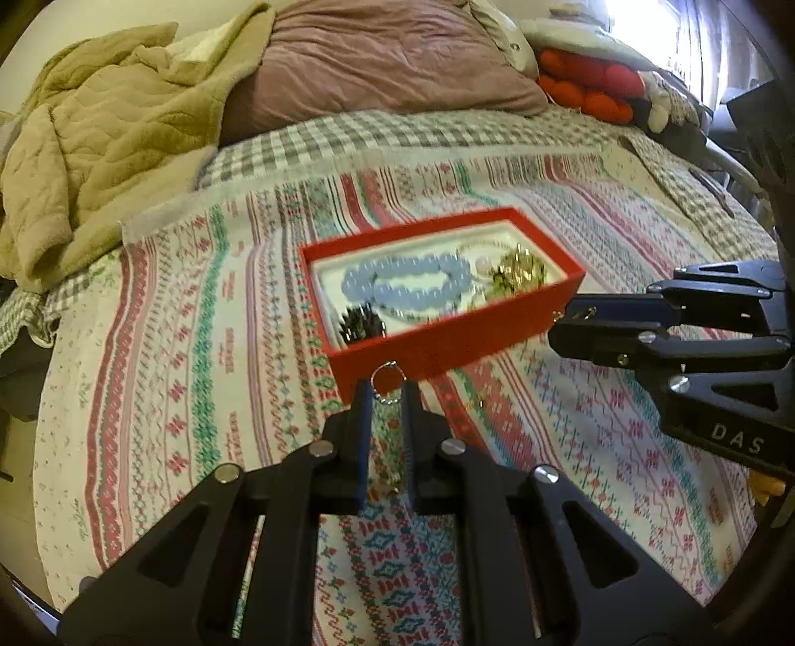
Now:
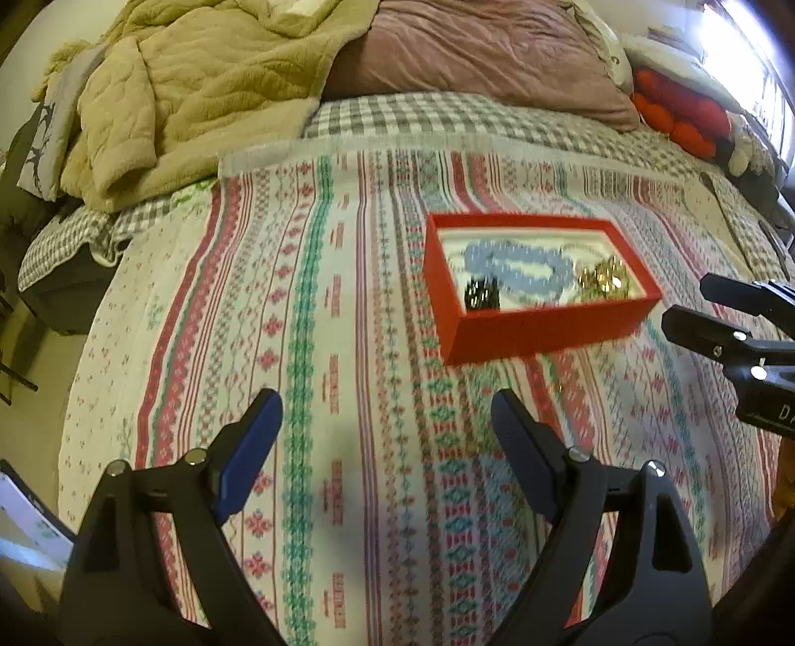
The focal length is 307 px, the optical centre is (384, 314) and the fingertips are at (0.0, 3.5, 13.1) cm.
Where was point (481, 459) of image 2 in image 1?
[400, 499]
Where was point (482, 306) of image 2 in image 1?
[361, 337]
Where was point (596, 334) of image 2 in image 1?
[517, 333]
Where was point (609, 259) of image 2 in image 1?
[516, 248]
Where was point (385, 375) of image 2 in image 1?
[282, 426]
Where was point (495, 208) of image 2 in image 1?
[392, 223]
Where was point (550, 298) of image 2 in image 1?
[446, 309]
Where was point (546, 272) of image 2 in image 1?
[439, 281]
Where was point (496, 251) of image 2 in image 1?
[379, 270]
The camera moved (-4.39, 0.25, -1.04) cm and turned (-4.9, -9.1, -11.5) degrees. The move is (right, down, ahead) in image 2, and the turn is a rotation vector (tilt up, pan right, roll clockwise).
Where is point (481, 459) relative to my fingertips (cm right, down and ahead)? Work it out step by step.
In image 1: (400, 499)
Lens distortion: too large to triangulate
Estimated depth ≈ 15.8 cm
Right of the camera ≈ 5.6 cm
Down from the camera ≈ 8.5 cm
Offset = (right, down, depth) - fingertips = (5.6, 8.5, 15.8) - (0.0, 3.5, 13.1) = (5.6, 5.0, 2.7) cm
Would the fingertips close on that exact spot? no
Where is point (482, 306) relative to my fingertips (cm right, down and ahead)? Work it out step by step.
In image 1: (361, 337)
Lens distortion: small
Corrected for the turn = (361, 337) rotated by (4.9, 9.1, 11.5) degrees = (408, 311)
Shift in x = 408 - 482 = -74 px
Pixels from centre = 408 - 384 = 24 px
Depth = (focal length · move right - pixels from centre · move ahead) / shift = (307 · (-4.39) - 24 · (-1.04)) / (-74) = (-1347.73 - (-24.96)) / (-74) = -1322.77 / (-74) = 17.9 cm
Right of the camera ≈ 5.9 cm
Down from the camera ≈ -0.5 cm
Offset = (right, down, depth) - fingertips = (5.9, -0.5, 17.9) - (0.0, 3.5, 13.1) = (5.9, -4.0, 4.8) cm
Would the fingertips close on that exact spot? no
